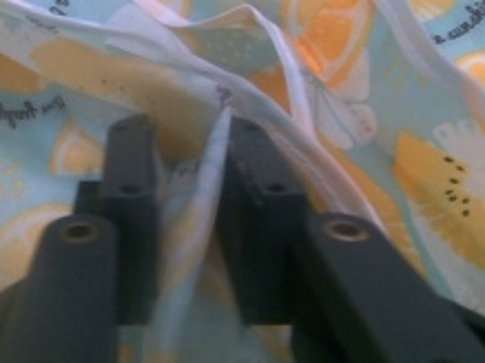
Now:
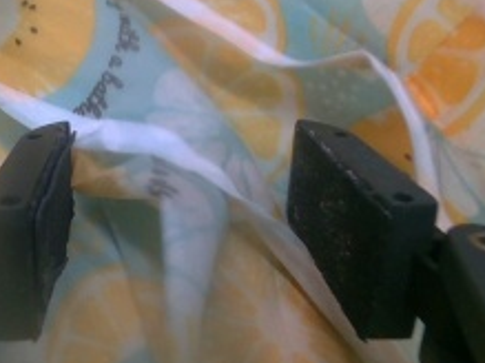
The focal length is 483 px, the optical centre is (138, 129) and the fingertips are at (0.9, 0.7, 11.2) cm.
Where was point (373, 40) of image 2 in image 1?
[268, 6]
